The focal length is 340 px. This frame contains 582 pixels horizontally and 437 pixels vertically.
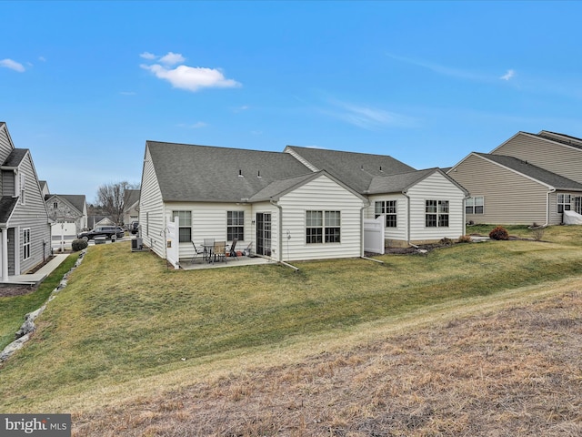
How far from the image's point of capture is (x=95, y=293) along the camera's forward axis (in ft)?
35.9

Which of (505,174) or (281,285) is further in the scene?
(505,174)

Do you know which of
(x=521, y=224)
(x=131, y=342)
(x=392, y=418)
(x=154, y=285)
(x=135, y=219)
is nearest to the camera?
(x=392, y=418)

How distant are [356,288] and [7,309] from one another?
463 inches

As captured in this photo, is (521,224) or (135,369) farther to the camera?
(521,224)

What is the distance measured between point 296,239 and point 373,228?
4.77 metres

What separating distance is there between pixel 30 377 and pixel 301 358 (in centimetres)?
512

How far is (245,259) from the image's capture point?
49.8ft

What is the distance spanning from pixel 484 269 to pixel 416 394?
12.2 m

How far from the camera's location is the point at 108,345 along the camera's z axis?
7637 millimetres

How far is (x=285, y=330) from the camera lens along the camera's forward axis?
8.41m

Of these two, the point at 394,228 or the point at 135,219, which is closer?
the point at 394,228

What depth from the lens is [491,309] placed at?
24.0 feet

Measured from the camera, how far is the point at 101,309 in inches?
377

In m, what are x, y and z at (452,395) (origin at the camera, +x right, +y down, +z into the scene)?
(1.64, 1.80, 3.47)

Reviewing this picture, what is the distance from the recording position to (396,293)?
1130 centimetres

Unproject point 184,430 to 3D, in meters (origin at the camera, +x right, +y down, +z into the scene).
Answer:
(-1.04, 2.06, 3.32)

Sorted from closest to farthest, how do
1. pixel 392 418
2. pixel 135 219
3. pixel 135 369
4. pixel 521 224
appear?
1. pixel 392 418
2. pixel 135 369
3. pixel 521 224
4. pixel 135 219

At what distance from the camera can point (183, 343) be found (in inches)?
304

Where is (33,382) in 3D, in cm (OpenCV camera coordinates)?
(-462, 294, 611)

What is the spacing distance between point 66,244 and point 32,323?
30190mm

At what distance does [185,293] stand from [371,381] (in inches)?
306

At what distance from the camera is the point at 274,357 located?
19.7 feet
